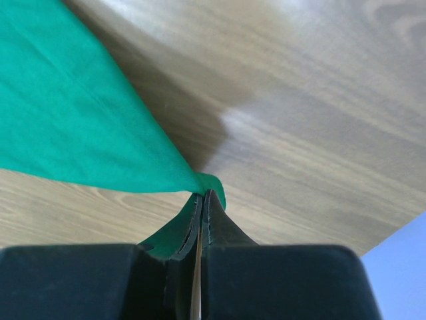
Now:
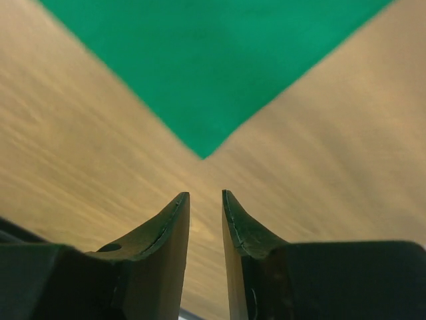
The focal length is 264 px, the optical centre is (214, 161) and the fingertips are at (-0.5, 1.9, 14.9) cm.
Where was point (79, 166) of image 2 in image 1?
[53, 232]
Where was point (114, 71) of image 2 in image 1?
[29, 173]
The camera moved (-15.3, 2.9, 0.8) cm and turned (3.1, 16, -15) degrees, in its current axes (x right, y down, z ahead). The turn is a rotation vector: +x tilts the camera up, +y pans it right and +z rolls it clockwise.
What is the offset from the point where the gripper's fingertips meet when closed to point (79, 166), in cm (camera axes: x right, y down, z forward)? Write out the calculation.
Same point in image 1: (53, 232)
Lens distortion: small
Corrected for the turn = (53, 232) rotated by (-3.1, -16, 15) degrees = (-97, 200)
Parallax in x = -97 - 79 = -176 px
Pixels from centre = -97 - 214 = -311 px
Depth = (focal length * move right - pixels from centre * move ahead) / parallax = (264 * (-15.3) - (-311) * 0.8) / (-176) = (-4039.2 - (-248.8)) / (-176) = -3790.4 / (-176) = 21.5 cm
Right of the camera = (x - centre x) * depth / focal length = (79 - 214) * 21.5 / 264 = -11.0 cm
Down from the camera = (y - centre y) * depth / focal length = (166 - 161) * 21.5 / 264 = 0.4 cm
Offset = (right, down, depth) - fingertips = (-11.0, 0.4, 21.5) - (-0.5, 1.9, 14.9) = (-10.5, -1.5, 6.6) cm
Would closing now pinch that exact spot? no
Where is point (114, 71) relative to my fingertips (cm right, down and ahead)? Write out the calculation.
Same point in image 1: (29, 173)
Lens distortion: small
Corrected for the turn = (29, 173) rotated by (-3.1, -16, 15) degrees = (-108, 119)
Parallax in x = -108 - 114 = -222 px
Pixels from centre = -108 - 214 = -322 px
Depth = (focal length * move right - pixels from centre * move ahead) / parallax = (264 * (-15.3) - (-322) * 0.8) / (-222) = (-4039.2 - (-257.6)) / (-222) = -3781.6 / (-222) = 17.0 cm
Right of the camera = (x - centre x) * depth / focal length = (114 - 214) * 17.0 / 264 = -6.4 cm
Down from the camera = (y - centre y) * depth / focal length = (71 - 161) * 17.0 / 264 = -5.8 cm
Offset = (right, down, depth) - fingertips = (-6.4, -5.8, 17.0) - (-0.5, 1.9, 14.9) = (-5.9, -7.7, 2.1) cm
Would closing now pinch that exact spot? no
